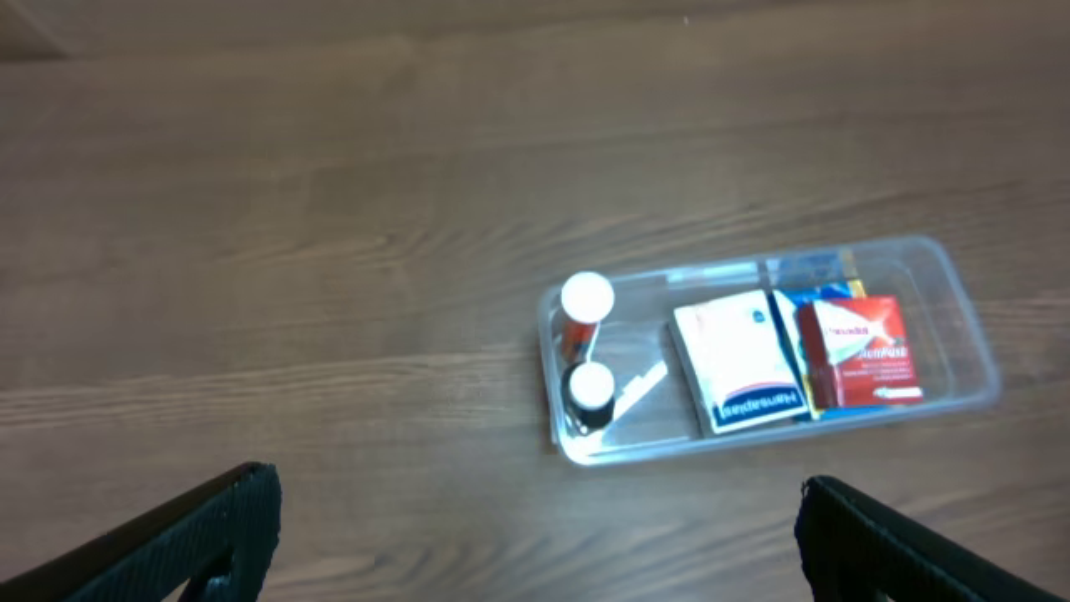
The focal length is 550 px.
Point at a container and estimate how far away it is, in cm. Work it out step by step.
Pixel: (945, 328)
Endpoints: (545, 379), (977, 317)
Size in pixels = sqrt((977 - 545)^2 + (379 - 317)^2) = 436 px
Real size ≈ 32.9 cm
Distance from the camera = focal length * real size / size in pixels = 550 * 32.9 / 436 = 41.5 cm
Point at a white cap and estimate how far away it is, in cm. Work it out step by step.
Pixel: (589, 290)
Endpoints: (562, 297), (614, 297)
Size in pixels = 614 - 562 = 52 px
Real size ≈ 3.4 cm
Distance from the camera = focal length * real size / size in pixels = 550 * 3.4 / 52 = 36.0 cm
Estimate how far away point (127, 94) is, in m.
0.573
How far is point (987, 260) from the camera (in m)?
0.522
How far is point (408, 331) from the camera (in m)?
0.494
